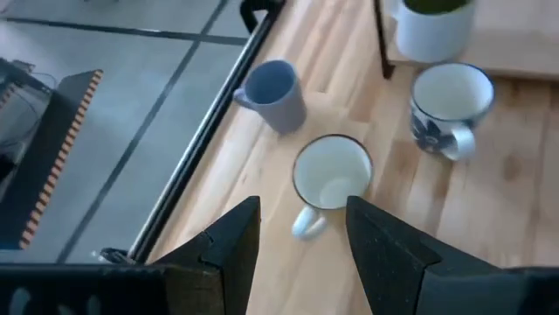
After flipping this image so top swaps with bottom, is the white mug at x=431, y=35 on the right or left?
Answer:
Right
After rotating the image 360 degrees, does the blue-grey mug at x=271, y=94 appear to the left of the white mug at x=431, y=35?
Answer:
Yes
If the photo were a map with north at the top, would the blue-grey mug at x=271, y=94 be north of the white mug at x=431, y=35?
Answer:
No
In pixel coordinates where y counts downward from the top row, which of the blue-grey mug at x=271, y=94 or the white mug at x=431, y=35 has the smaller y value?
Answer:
The white mug
